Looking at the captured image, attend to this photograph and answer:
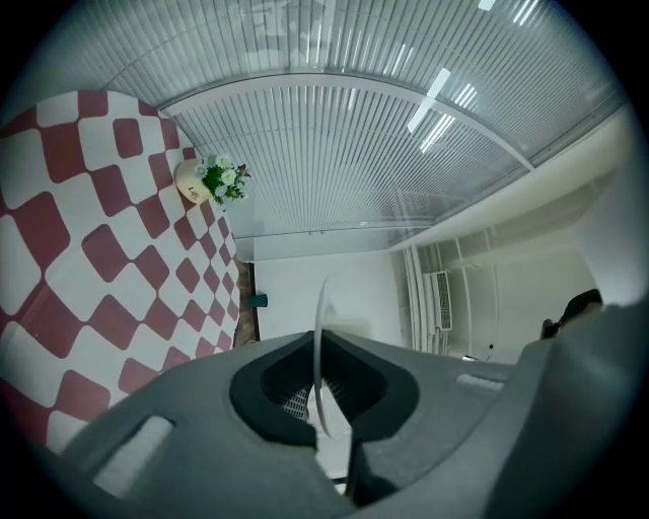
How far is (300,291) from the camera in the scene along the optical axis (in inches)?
97.51

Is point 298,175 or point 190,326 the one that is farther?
point 298,175

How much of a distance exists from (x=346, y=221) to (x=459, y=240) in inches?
86.53

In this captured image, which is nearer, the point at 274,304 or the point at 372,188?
the point at 372,188

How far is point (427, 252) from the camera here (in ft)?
8.107

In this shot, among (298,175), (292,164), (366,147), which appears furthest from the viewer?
(298,175)

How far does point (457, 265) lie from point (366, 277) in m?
1.568

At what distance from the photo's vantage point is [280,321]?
2396mm

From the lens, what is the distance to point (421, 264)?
8.137 feet

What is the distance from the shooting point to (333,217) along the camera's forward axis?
3.562 feet

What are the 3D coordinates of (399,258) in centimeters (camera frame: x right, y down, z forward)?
(147.7, -1.0, 273.2)

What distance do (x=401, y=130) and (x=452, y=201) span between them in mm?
881

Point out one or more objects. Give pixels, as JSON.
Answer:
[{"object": "plate", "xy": [317, 362]}]

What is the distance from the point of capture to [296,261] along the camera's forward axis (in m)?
2.520

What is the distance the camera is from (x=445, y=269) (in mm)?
2236

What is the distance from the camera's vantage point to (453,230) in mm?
1562

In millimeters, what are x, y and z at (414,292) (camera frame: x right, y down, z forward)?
(1558, 556, 2313)

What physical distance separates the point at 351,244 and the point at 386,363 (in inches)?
75.04
